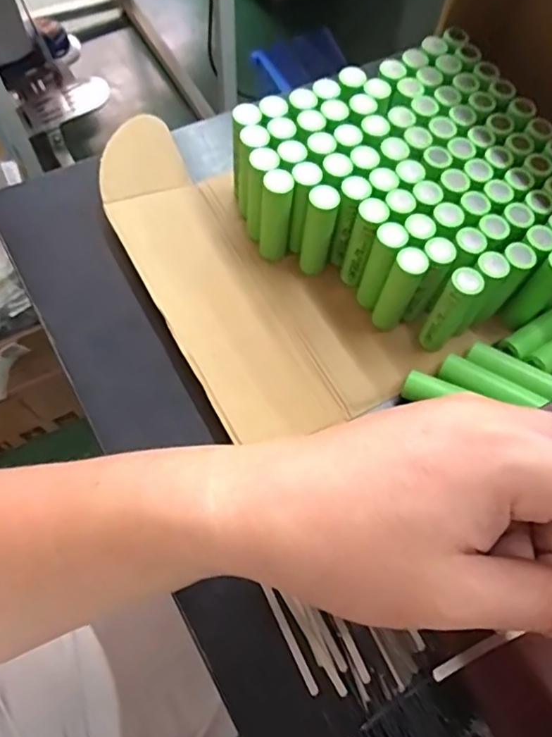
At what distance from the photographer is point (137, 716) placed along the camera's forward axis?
1.196 feet

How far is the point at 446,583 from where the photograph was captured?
0.165m

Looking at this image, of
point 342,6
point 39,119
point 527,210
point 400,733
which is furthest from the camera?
point 342,6

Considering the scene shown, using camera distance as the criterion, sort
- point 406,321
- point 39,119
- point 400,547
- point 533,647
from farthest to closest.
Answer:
point 39,119, point 406,321, point 533,647, point 400,547

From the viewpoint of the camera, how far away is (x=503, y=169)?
34.3 centimetres

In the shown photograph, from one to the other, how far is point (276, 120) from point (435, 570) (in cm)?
28.6

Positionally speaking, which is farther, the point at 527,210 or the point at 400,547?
the point at 527,210

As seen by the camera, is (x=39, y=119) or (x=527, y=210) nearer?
(x=527, y=210)

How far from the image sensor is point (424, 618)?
6.61 inches

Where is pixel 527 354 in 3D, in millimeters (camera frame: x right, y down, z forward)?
(157, -9, 342)

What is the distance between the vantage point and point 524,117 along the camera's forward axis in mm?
362

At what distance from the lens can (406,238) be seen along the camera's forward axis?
1.038 feet

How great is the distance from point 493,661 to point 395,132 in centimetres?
29.7

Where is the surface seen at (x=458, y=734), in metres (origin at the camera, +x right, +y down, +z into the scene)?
(0.089, 0.178, 0.260)

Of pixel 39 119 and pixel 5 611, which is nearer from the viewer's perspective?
pixel 5 611

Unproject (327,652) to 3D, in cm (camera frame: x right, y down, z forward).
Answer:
(2.6, 14.5, 27.6)

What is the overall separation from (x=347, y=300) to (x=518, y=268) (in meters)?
0.109

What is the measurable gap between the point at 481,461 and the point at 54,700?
1.108ft

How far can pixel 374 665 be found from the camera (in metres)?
0.270

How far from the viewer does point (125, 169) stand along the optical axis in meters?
0.391

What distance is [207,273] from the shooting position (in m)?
0.371

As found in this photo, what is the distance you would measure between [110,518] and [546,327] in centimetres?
29.3

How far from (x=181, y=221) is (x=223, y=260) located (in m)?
0.041
